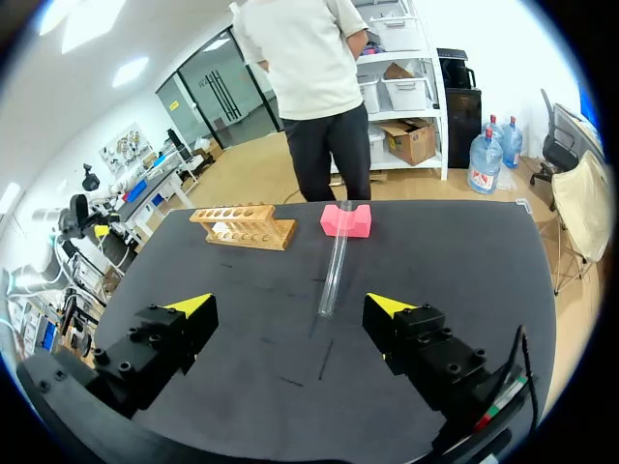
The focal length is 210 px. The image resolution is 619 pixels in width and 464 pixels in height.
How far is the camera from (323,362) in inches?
8.58

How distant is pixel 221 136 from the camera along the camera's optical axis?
12.999 feet

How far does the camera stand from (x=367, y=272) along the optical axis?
0.289m

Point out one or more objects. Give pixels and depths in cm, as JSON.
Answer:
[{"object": "block", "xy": [346, 219], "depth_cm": 34.4}]

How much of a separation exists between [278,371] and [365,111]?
2.852 feet

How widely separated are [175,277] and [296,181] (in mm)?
1726

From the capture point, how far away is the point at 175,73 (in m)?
2.925

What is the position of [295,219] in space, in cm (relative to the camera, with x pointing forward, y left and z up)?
(43.4, 0.3, 1.1)

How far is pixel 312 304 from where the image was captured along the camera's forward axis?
28.6cm

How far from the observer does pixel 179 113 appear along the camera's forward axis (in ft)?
12.327

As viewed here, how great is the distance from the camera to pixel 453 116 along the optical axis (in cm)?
100.4

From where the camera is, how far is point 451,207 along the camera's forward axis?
30.1 cm

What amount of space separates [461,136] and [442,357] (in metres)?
1.753

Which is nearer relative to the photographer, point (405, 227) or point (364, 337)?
point (364, 337)

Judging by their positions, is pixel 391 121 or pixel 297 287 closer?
pixel 297 287

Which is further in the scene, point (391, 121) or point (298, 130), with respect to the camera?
point (391, 121)

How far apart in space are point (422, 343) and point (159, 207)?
4.375 metres

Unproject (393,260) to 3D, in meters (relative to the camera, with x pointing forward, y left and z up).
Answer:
(0.284, -0.147, -0.054)
